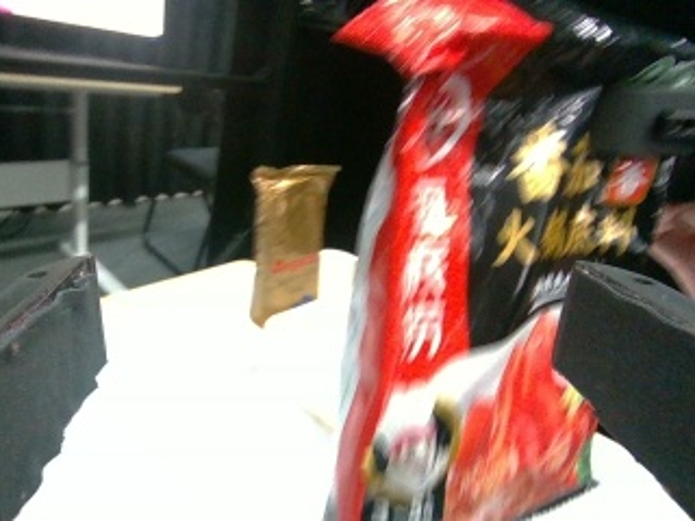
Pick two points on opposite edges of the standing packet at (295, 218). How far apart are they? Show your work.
Actual span ≈ 13.5 cm
Edge pixels: (294, 307), (296, 166)
Span in pixels = sqrt((296 - 294)^2 + (307 - 166)^2) = 141 px
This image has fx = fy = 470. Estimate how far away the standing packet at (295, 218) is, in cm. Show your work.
Distance = focal length * actual span / span in pixels = 470 * 13.5 / 141 = 45.0 cm
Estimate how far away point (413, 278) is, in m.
0.145
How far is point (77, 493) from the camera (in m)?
0.306
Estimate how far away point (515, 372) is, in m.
0.170
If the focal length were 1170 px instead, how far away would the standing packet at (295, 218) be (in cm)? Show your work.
Distance = focal length * actual span / span in pixels = 1170 * 13.5 / 141 = 112.0 cm
